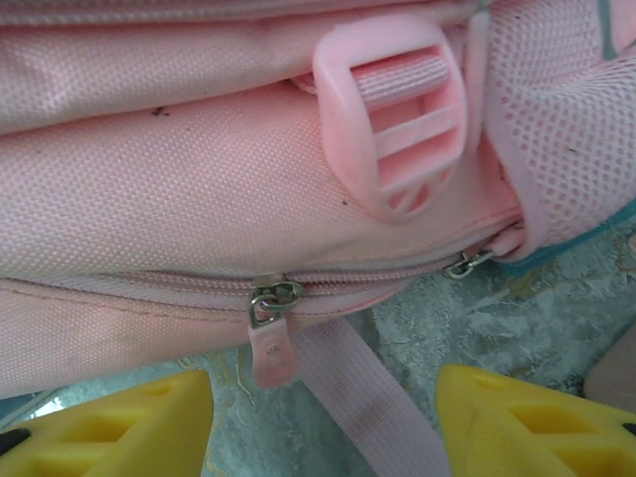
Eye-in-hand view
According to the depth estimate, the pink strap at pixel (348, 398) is 14.7 cm from the camera.
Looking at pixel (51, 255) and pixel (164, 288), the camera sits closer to pixel (51, 255).
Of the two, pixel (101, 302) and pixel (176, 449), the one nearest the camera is pixel (176, 449).
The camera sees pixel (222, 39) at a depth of 7.4 cm.
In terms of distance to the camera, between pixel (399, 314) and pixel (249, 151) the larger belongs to pixel (399, 314).
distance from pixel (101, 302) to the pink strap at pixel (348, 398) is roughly 9.4 cm
